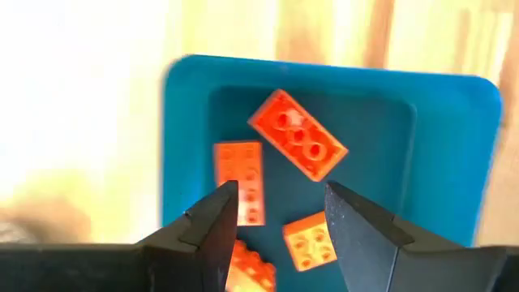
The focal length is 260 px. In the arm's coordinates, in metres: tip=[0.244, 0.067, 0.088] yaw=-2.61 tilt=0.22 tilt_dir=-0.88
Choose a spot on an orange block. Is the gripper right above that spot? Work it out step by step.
Orange block: pixel (281, 121)
Spot straight below the gripper: (279, 156)
Offset right in the picture ≈ 0.001 m
Offset up in the picture ≈ 0.028 m
Picture right, in the arm's axes = (cos(yaw), sin(yaw)) = (cos(-2.61), sin(-2.61)) = (-0.862, -0.507)
Picture up, in the arm's axes = (-sin(yaw), cos(yaw)) = (0.507, -0.862)
Move = offset right × picture right + offset up × picture up = 0.001 × (-0.862, -0.507) + 0.028 × (0.507, -0.862) = (0.013, -0.025) m
New position = tip + move = (0.244, 0.067) + (0.013, -0.025) = (0.257, 0.042) m
Distance to move = √(0.013² + (-0.025)²) = 0.028 m
Lined up (within 0.02 m)? 0.028 ≥ 0.02, so no
